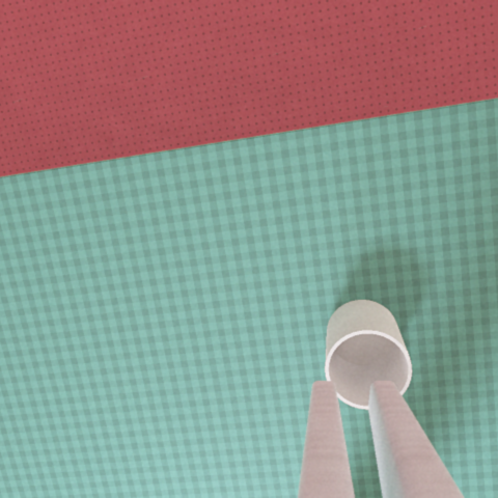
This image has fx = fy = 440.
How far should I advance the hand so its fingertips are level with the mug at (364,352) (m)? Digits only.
0.307

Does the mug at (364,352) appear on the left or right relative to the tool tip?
right

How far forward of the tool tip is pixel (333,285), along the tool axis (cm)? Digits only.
33.5

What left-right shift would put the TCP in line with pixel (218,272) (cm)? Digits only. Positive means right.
-10.0

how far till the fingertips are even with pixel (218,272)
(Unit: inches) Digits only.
13.8

